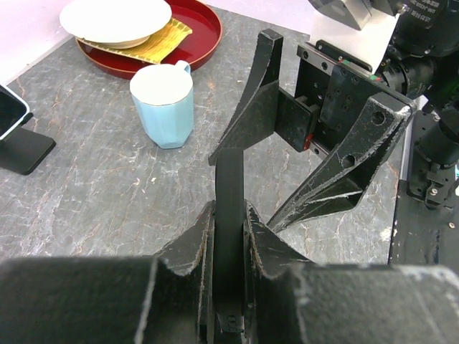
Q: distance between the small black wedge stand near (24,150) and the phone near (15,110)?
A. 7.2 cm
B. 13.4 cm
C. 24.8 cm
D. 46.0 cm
A

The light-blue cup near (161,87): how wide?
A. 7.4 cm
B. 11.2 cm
A

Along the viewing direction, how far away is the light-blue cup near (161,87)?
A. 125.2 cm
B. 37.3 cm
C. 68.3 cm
B

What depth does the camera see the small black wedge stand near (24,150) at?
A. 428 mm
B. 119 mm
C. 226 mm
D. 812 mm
A

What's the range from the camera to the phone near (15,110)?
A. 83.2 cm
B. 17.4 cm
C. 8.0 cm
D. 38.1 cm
D

